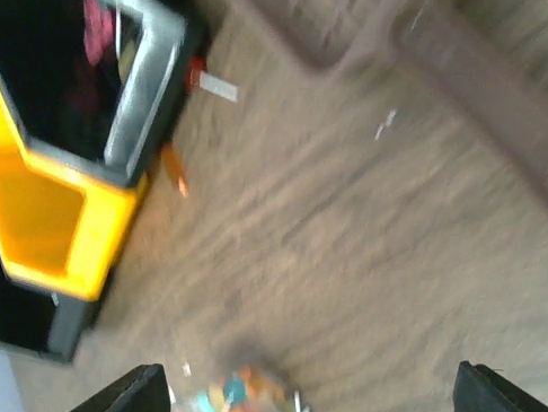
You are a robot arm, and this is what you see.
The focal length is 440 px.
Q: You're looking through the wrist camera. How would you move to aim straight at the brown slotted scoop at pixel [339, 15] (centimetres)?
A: right by 1.3; up by 7.7
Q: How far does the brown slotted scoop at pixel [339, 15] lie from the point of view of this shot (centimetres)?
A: 19.5
